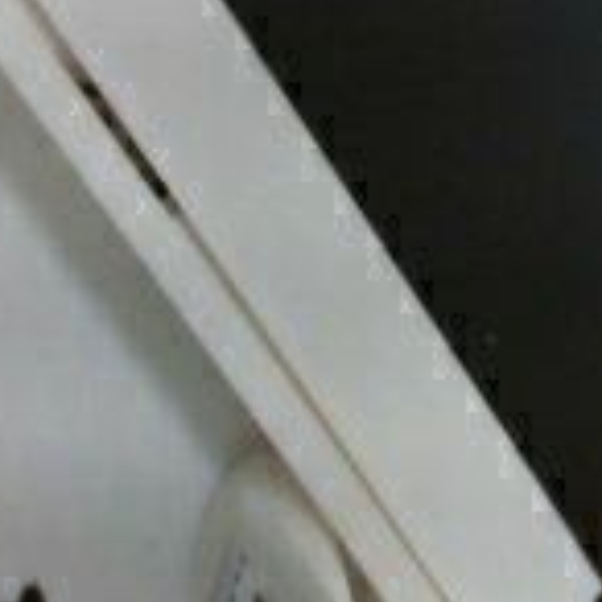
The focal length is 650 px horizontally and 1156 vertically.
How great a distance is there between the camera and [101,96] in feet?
0.368

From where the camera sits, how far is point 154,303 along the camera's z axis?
0.454ft

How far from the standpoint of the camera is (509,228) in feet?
0.482

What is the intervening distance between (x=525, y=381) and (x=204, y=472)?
73mm

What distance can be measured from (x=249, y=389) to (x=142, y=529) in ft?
0.137

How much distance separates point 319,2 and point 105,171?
52mm

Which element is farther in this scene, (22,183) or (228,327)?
(22,183)

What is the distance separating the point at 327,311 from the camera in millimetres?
116

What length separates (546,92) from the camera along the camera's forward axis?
145mm

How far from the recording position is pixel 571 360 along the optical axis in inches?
5.93

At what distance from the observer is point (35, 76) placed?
110mm

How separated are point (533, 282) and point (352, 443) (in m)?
0.055

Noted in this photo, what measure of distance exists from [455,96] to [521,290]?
0.095 ft

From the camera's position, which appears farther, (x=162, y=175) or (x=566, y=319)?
(x=566, y=319)

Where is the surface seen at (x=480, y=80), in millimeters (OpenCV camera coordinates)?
(39, -27, 144)

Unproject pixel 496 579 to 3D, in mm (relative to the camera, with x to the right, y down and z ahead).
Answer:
(37, 29, 123)

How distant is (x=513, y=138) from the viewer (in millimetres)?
145

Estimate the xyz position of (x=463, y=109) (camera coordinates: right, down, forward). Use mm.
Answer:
(35, -24, 144)

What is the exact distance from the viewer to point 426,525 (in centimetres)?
12.1

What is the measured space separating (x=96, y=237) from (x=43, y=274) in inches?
0.48

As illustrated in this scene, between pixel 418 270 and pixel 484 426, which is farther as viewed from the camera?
pixel 418 270
